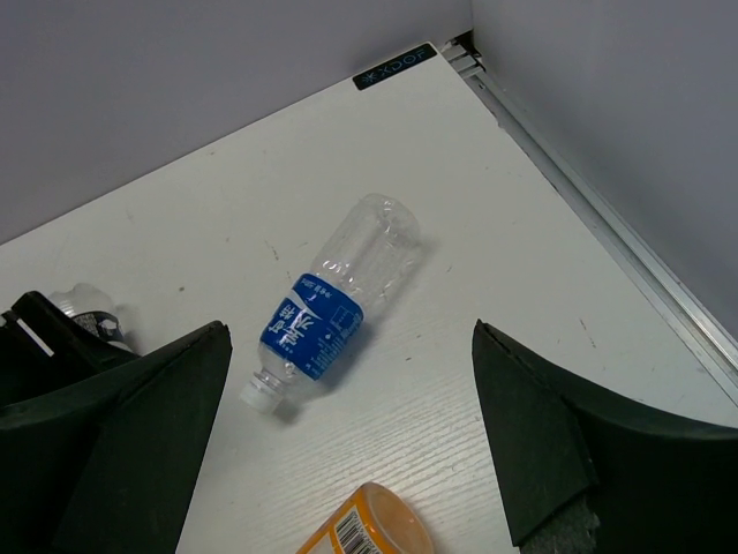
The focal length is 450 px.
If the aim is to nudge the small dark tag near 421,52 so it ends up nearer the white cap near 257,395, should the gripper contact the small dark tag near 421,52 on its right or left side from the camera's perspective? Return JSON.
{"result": "right"}
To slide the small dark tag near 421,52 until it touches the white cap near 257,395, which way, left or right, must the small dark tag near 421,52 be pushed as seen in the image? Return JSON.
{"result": "left"}
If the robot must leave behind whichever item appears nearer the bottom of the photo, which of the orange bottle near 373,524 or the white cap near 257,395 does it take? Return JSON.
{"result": "the white cap"}
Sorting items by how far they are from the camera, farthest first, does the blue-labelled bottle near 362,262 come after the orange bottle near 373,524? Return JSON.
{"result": "no"}
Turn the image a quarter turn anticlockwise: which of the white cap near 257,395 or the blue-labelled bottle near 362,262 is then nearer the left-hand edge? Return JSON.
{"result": "the blue-labelled bottle"}
